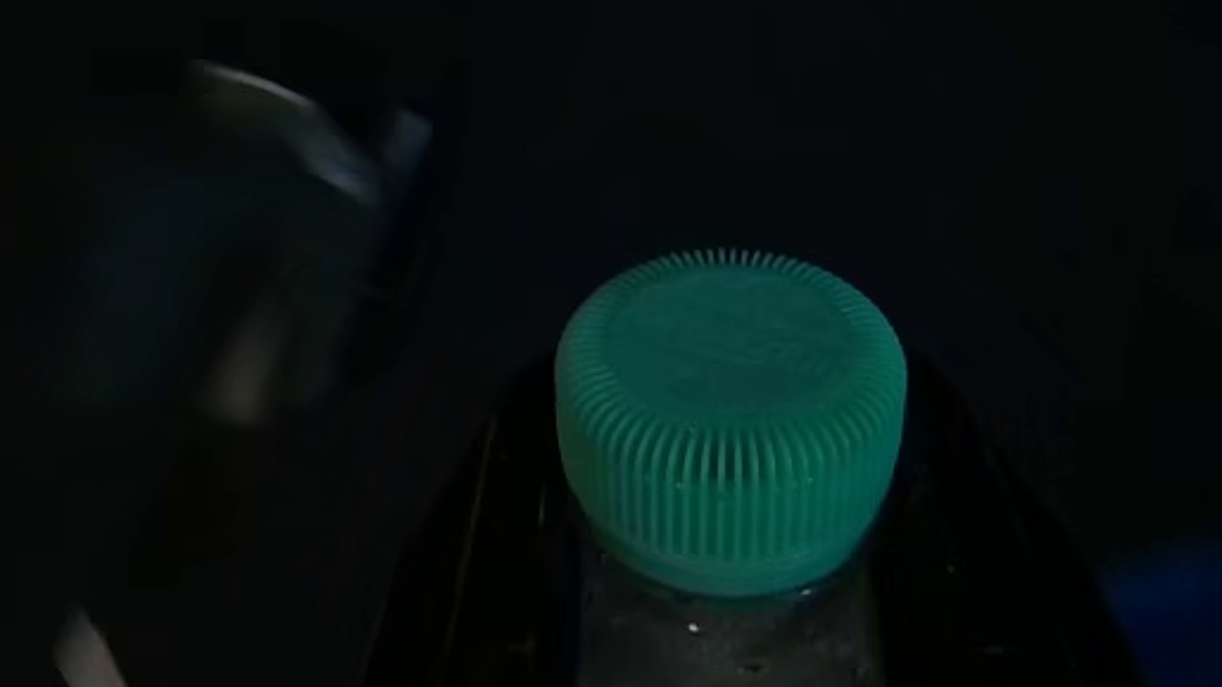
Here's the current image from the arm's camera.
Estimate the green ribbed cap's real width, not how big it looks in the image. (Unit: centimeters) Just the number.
2.7

